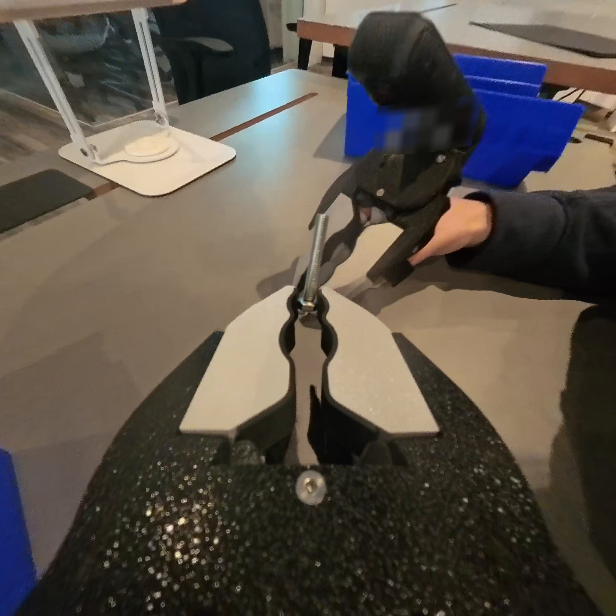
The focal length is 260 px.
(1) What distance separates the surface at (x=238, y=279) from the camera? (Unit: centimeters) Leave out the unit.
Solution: 25.5
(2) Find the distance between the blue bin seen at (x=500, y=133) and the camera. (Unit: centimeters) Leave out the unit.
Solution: 33.5
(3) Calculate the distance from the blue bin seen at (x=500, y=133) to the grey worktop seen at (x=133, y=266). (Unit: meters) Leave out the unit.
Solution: 0.468
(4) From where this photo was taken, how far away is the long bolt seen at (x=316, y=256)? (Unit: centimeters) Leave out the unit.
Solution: 11.6
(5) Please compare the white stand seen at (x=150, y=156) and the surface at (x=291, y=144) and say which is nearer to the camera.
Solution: white stand seen at (x=150, y=156)
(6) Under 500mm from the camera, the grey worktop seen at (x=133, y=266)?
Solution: yes
